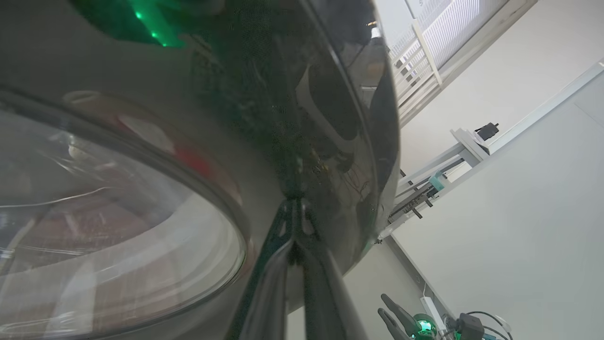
How much distance lies between the spot at (x=517, y=190) and the spot at (x=438, y=208), point to point?
A) 10 cm
B) 37 cm
C) 19 cm
B

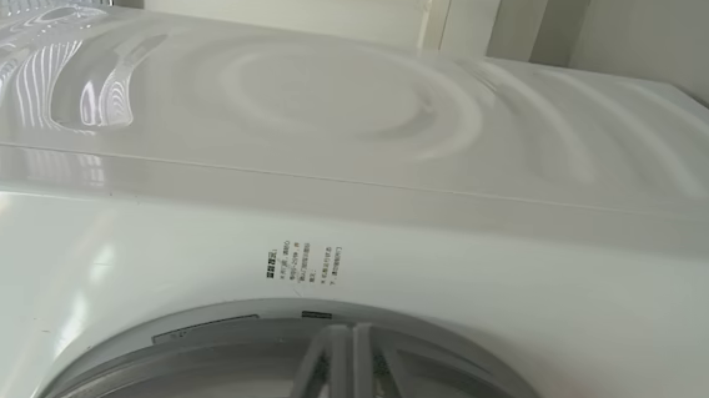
How much distance lies between the spot at (x=19, y=136) and the spot at (x=644, y=391), point to point?
A) 7 cm
B) 49 cm
C) 14 cm
D) 26 cm
B

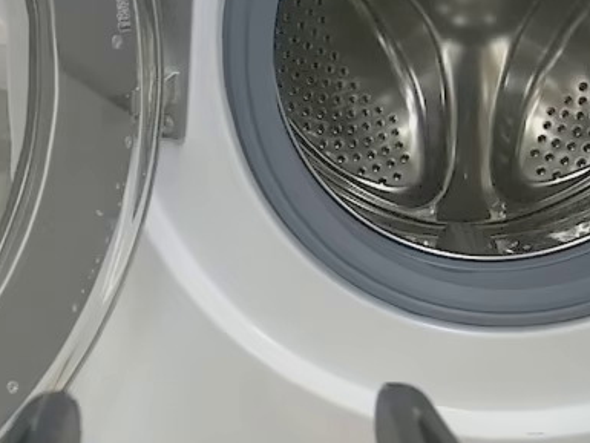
How much distance lies between the spot at (x=177, y=236) and the spot at (x=247, y=397), point to point?
A) 6 cm
B) 29 cm
C) 13 cm
C

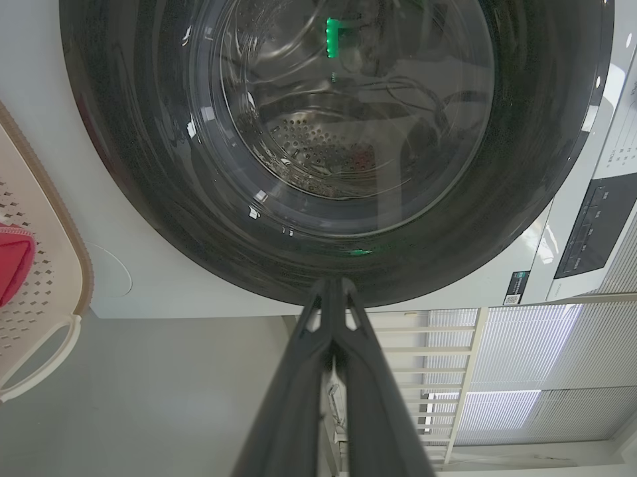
How much distance lies between the spot at (x=205, y=433) and the spot at (x=534, y=196), point to point?
A) 110 cm
B) 317 cm
C) 65 cm
D) 187 cm
A

